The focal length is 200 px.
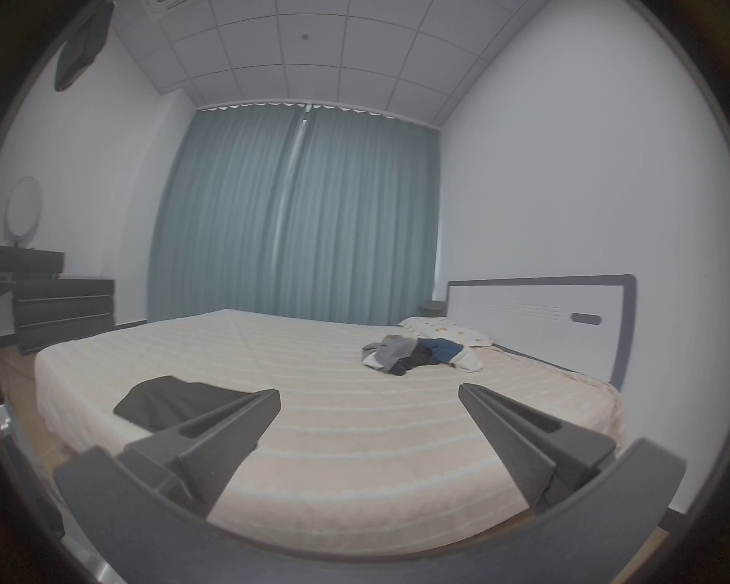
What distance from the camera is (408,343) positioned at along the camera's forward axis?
75.0 cm

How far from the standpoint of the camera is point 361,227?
193.0 centimetres

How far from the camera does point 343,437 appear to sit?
13.00 inches

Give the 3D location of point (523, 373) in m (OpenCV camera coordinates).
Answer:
(0.687, 0.350, 0.671)

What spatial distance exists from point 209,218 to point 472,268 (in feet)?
8.470

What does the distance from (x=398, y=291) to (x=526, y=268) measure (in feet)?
4.086

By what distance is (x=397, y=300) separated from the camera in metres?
2.036

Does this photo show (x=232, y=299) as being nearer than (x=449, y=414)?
No

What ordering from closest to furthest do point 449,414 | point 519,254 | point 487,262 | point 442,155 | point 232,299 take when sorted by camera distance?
1. point 449,414
2. point 519,254
3. point 487,262
4. point 232,299
5. point 442,155

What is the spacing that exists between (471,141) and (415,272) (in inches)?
57.03

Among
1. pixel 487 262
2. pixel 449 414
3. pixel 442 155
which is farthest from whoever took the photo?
pixel 442 155

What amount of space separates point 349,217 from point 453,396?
1800mm

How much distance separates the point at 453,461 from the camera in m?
0.269

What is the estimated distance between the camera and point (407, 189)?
200.0 centimetres

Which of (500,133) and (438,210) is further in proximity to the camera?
(438,210)

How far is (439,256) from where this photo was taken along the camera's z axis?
2038 millimetres

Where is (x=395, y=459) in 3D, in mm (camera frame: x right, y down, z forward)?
(54, 293, 279)

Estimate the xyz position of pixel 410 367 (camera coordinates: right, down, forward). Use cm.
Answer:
(18.1, 29.4, 73.2)

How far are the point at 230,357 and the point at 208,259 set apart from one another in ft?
5.446

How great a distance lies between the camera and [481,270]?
1360mm

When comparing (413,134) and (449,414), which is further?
(413,134)

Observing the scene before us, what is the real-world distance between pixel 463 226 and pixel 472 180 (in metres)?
0.429

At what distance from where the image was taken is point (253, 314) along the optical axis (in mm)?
1447
